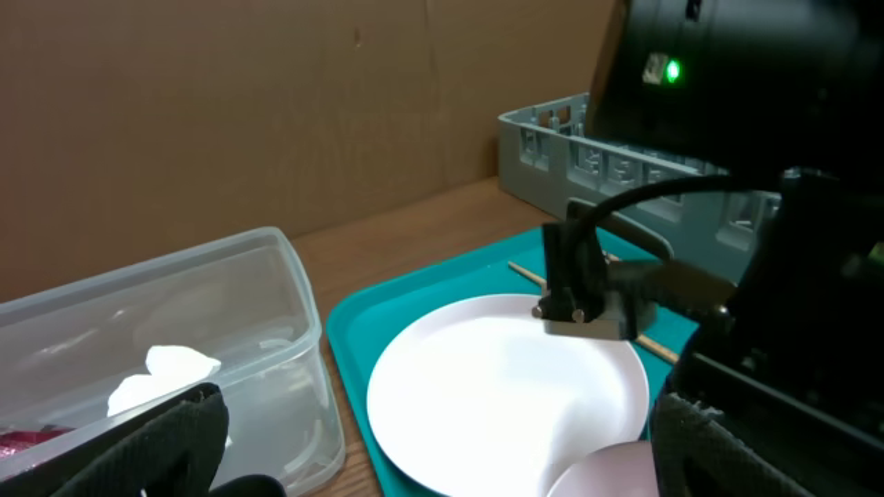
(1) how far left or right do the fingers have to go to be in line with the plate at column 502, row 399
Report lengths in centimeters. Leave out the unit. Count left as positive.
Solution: -4.1
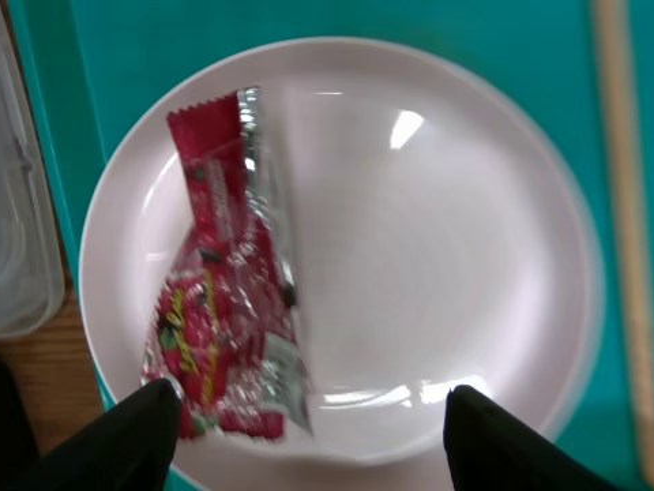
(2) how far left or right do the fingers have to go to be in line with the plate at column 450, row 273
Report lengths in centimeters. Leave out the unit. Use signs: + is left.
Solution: -5.4
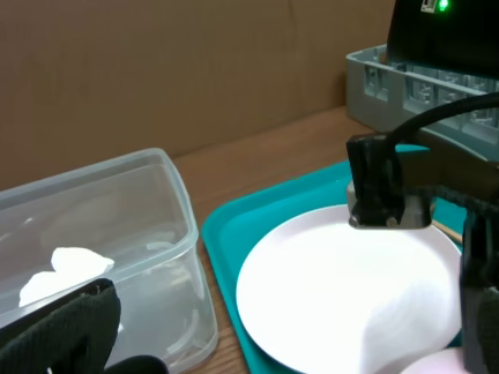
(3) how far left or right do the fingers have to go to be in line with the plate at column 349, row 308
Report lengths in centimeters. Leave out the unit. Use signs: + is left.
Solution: -3.9
